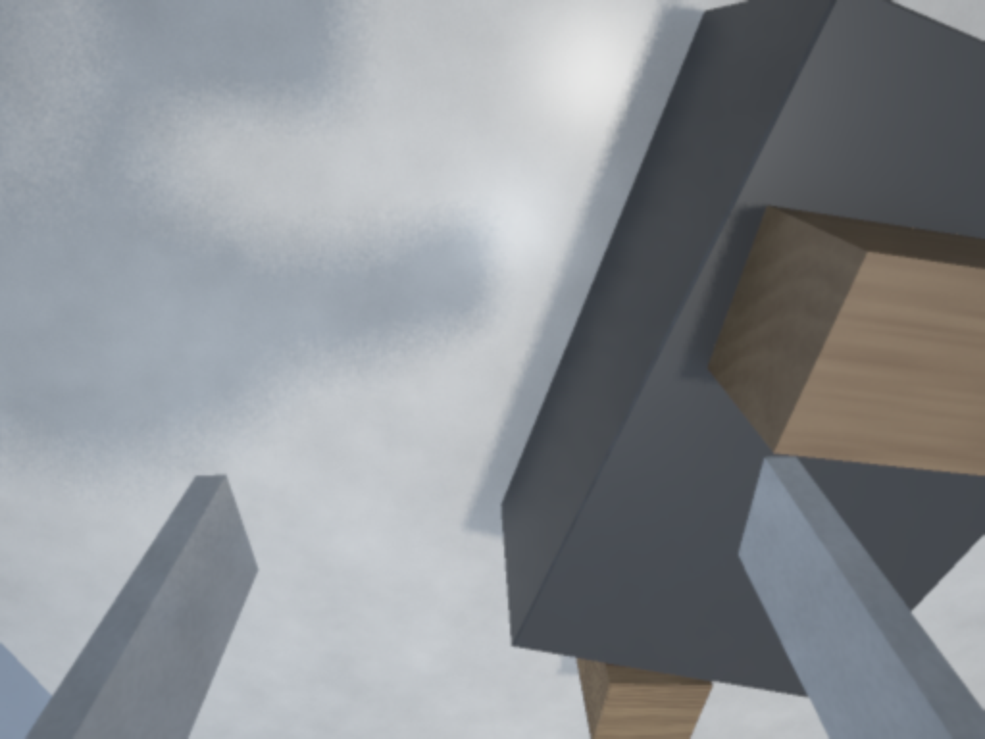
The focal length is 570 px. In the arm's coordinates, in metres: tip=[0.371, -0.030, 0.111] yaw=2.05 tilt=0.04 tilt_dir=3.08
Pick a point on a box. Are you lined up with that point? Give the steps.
Box: at (645, 333)
Spot straight below the gripper: (479, 237)
Offset right in the image ≈ 0.046 m
Offset up in the image ≈ -0.011 m
Image right, in the arm's axes = (cos(yaw), sin(yaw)) = (cos(2.05), sin(2.05)) = (-0.461, 0.887)
Image up, in the arm's axes = (-sin(yaw), cos(yaw)) = (-0.887, -0.461)
Move = offset right × image right + offset up × image up = 0.046 × (-0.461, 0.887) + (-0.011) × (-0.887, -0.461) = (-0.011, 0.046) m
Target = tip + move = (0.371, -0.030) + (-0.011, 0.046) = (0.360, 0.016) m
Length of the move = √((-0.011)² + 0.046²) = 0.047 m
Lined up (within 0.02 m)? 0.047 ≥ 0.02, so no
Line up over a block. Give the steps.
Block: at (858, 341)
Spot straight below the gripper: (479, 237)
Offset right in the image ≈ 0.071 m
Offset up in the image ≈ 0.008 m (as if seen from straight overhead; perspective puts the point's pixel below the landing spot)
Image right, in the arm's axes = (cos(yaw), sin(yaw)) = (cos(2.05), sin(2.05)) = (-0.461, 0.887)
Image up, in the arm's axes = (-sin(yaw), cos(yaw)) = (-0.887, -0.461)
Move = offset right × image right + offset up × image up = 0.071 × (-0.461, 0.887) + 0.008 × (-0.887, -0.461) = (-0.040, 0.059) m
Target = tip + move = (0.371, -0.030) + (-0.040, 0.059) = (0.331, 0.029) m
Length of the move = √((-0.040)² + 0.059²) = 0.071 m
Lined up already (within 0.02 m)? 0.071 ≥ 0.02, so no
